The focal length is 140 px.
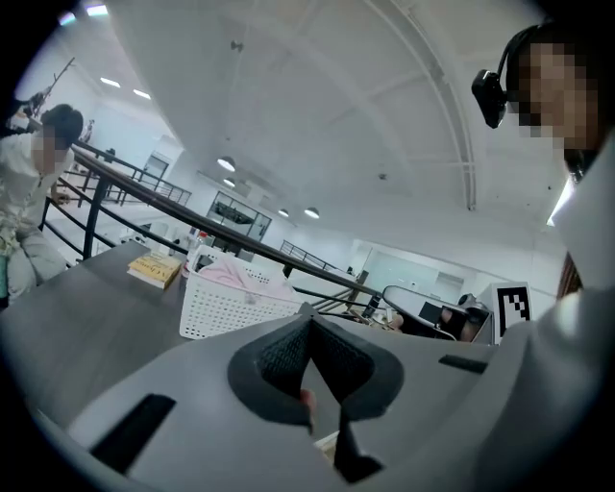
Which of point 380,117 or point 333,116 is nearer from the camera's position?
point 380,117

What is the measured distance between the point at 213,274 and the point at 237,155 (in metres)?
5.479

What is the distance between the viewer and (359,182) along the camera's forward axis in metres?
3.748

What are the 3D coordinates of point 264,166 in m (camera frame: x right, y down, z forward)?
(-1.610, -2.785, 4.696)

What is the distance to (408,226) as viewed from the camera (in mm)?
3389

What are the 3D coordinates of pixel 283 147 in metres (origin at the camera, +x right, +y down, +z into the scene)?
(-0.736, -2.759, 3.638)

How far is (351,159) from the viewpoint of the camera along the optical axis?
10.433ft

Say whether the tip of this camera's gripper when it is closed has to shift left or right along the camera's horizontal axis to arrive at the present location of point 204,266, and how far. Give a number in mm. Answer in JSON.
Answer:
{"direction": "left", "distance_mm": 351}

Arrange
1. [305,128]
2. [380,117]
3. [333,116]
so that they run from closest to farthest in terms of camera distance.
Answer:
[380,117], [333,116], [305,128]

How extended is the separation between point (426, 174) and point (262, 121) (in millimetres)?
3977

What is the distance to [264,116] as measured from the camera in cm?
271.0

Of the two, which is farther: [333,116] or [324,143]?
[324,143]

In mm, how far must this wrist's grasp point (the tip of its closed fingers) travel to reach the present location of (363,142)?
3539

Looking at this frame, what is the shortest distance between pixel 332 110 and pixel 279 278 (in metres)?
3.258

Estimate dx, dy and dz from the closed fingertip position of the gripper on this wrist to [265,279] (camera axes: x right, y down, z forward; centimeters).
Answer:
(-20.6, 10.1, 51.6)

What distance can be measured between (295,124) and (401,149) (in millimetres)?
2391

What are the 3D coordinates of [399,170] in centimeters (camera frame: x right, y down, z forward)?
(200.2, -166.8, 275.7)

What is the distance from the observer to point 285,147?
3.632 metres

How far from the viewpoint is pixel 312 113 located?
244.2cm

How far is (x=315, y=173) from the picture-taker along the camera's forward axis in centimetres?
425.5

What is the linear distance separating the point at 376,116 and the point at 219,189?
6510 mm

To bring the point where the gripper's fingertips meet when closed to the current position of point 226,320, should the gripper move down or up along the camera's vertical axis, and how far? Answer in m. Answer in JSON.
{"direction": "down", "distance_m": 0.152}

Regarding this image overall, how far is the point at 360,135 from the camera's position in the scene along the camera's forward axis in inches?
98.71

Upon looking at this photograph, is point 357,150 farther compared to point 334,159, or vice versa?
point 334,159

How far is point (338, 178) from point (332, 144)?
1.105m

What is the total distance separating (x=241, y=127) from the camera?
3.073m

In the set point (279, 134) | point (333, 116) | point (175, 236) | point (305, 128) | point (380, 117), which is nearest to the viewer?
point (380, 117)
